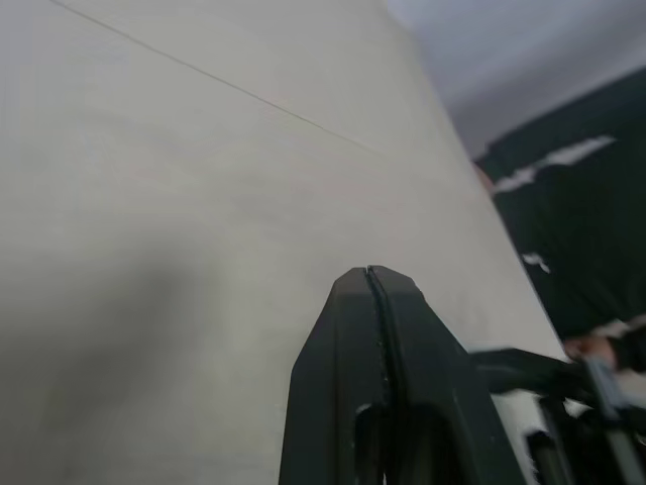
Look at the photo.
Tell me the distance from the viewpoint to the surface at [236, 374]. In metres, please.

about 0.136m

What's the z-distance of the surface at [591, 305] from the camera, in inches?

about 33.8in

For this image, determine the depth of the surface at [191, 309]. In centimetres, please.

about 13.5cm

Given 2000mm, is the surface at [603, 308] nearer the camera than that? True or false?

true

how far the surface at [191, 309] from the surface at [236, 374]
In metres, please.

about 0.027m

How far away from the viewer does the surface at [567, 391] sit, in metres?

about 0.188m

